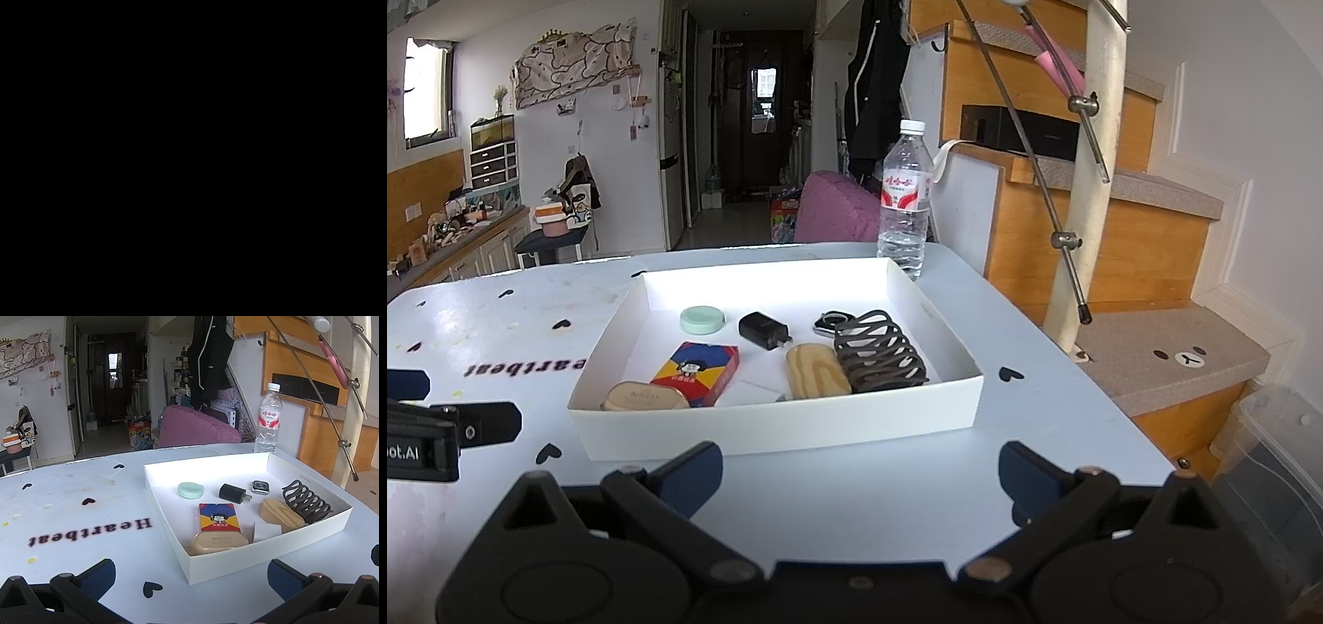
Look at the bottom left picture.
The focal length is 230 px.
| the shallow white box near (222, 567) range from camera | 25 centimetres. |
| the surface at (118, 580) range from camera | 25 centimetres. |
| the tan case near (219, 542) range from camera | 26 centimetres. |
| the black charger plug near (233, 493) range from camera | 40 centimetres. |
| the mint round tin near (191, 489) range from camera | 42 centimetres. |
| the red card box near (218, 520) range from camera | 33 centimetres. |
